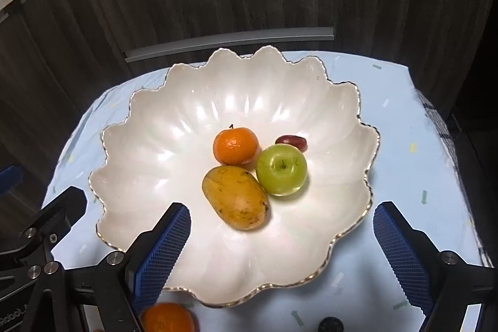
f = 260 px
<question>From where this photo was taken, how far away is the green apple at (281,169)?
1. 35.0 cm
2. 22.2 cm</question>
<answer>2</answer>
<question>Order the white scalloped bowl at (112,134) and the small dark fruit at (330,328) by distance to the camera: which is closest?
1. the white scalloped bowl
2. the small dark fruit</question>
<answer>2</answer>
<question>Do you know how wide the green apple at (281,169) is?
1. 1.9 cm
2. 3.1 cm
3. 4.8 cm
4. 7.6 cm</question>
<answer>3</answer>
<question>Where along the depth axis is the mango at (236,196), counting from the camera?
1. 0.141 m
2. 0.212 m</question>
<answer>2</answer>
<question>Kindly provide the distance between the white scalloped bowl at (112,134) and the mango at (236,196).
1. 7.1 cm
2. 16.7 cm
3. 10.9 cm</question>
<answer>2</answer>
